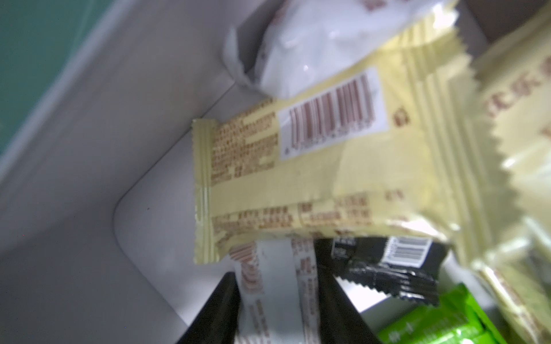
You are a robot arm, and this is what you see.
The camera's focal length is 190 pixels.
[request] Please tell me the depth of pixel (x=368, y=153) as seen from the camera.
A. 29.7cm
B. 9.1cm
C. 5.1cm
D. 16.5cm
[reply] C
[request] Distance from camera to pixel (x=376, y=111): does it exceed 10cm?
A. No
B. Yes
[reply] A
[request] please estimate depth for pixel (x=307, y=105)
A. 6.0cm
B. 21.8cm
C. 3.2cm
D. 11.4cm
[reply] A
